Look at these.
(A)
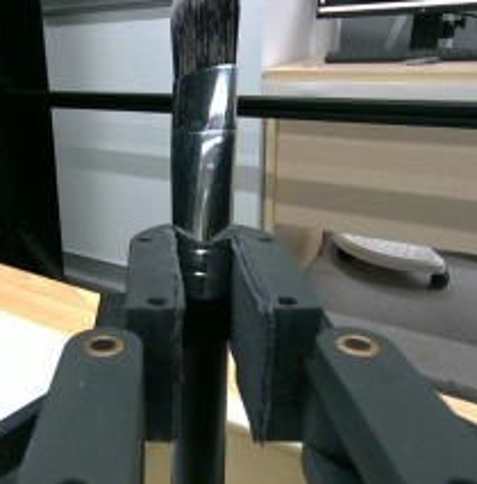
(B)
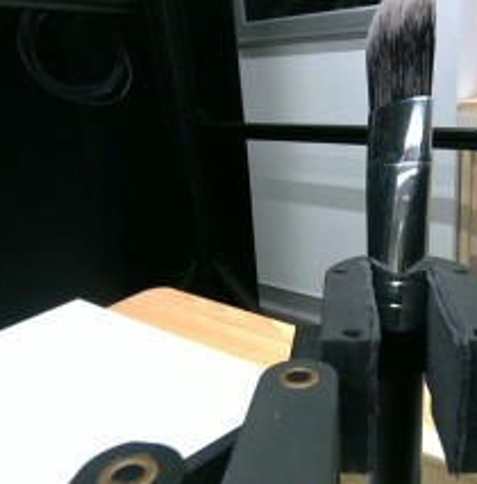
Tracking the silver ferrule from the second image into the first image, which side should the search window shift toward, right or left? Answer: Left
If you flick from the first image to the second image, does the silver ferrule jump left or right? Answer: Right
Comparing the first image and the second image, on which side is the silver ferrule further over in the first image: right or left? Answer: Left
